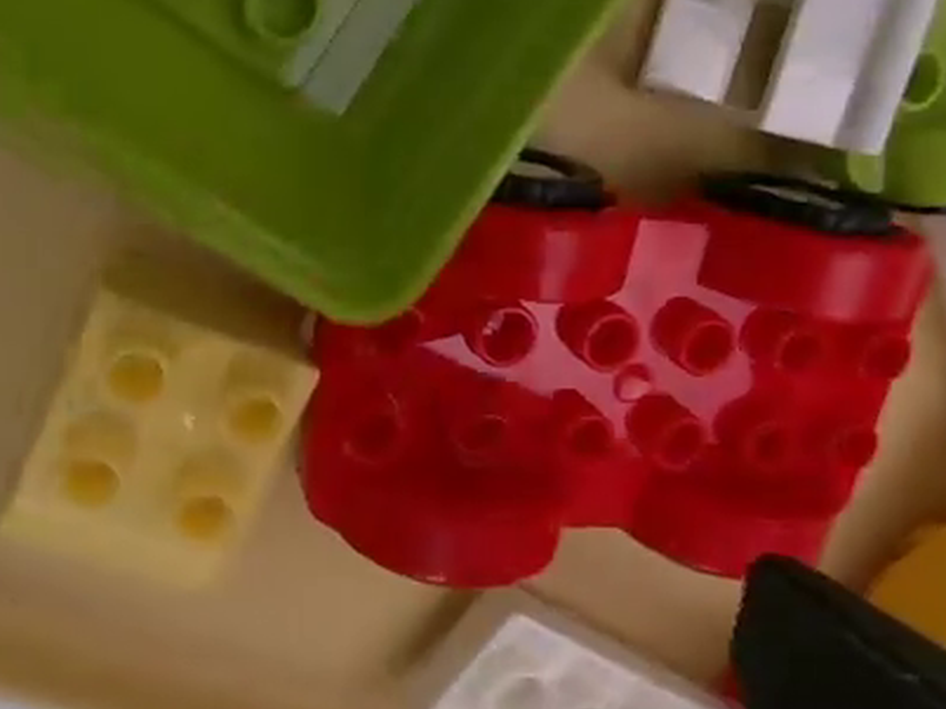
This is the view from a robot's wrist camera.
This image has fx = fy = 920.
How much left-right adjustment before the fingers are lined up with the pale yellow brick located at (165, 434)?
Probably 27 mm to the left.

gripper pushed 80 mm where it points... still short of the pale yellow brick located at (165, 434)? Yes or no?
no

